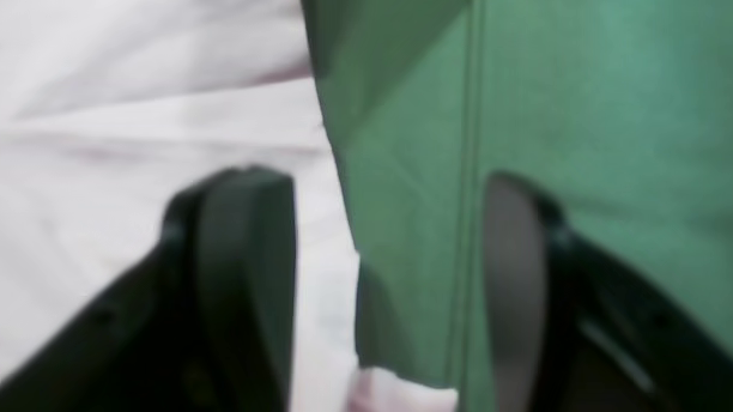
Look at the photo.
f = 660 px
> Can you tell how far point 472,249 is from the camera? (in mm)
232 mm
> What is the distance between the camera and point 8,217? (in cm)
23.0 cm
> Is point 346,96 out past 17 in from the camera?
no
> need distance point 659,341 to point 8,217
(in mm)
222 mm
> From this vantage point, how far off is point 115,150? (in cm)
25.2 cm
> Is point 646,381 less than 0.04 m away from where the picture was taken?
no
